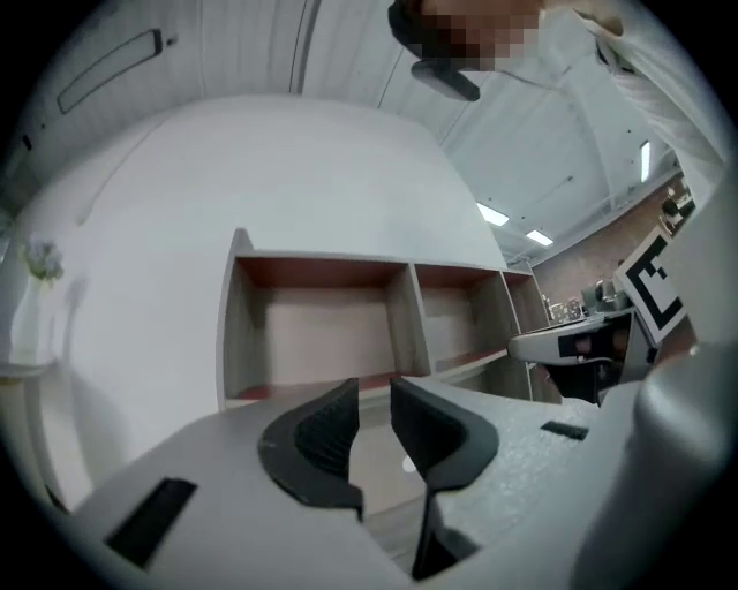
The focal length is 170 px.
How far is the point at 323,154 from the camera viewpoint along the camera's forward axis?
1.920 ft

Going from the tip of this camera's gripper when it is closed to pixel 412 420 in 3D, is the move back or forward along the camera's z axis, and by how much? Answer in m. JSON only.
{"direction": "back", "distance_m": 0.027}

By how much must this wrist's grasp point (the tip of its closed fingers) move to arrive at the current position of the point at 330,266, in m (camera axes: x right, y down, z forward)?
(-0.081, -0.102, 0.193)

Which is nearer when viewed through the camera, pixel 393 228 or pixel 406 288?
pixel 406 288

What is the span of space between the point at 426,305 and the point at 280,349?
372mm

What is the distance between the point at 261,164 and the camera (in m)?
0.474

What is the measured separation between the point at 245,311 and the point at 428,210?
0.704 m

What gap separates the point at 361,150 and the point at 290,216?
21.54 inches

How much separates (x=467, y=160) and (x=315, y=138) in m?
2.020

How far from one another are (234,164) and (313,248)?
19.13 inches

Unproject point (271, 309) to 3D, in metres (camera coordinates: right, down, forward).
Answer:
(-0.209, 0.032, 0.336)

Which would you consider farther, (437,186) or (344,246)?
(437,186)

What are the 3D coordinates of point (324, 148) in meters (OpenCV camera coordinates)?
(-0.200, -0.629, 0.606)

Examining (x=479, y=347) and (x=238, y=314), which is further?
(x=479, y=347)

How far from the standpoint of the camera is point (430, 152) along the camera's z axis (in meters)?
0.946

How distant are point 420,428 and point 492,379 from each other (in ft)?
1.757

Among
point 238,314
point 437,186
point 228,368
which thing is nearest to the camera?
point 228,368

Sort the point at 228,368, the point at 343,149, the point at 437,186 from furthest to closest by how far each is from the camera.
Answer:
the point at 437,186
the point at 343,149
the point at 228,368

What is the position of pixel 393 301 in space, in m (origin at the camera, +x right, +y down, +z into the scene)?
(0.050, 0.016, 0.384)

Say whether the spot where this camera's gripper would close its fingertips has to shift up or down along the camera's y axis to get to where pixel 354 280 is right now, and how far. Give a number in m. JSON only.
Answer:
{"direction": "up", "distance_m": 0.083}

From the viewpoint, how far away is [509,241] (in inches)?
142.40

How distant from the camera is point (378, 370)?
0.365 m

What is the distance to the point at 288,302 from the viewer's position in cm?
35.3

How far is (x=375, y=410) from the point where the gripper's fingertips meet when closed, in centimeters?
29.9

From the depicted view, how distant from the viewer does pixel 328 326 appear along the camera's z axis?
14.33 inches

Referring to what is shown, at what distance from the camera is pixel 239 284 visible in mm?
245

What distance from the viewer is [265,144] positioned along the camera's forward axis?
51.7cm
